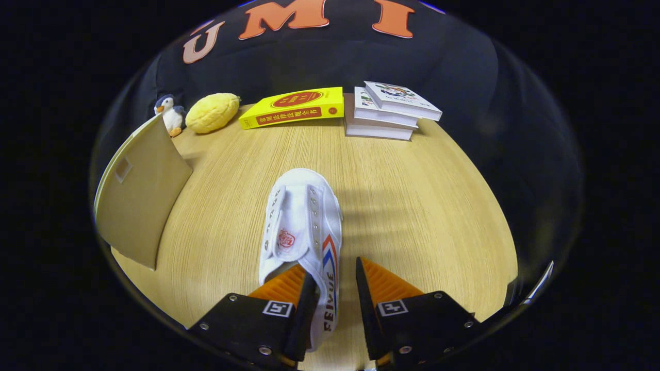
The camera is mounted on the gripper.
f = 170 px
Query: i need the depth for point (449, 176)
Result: 27.2 centimeters
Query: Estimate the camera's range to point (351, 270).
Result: 17.2 centimeters
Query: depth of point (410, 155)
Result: 30.9 centimeters
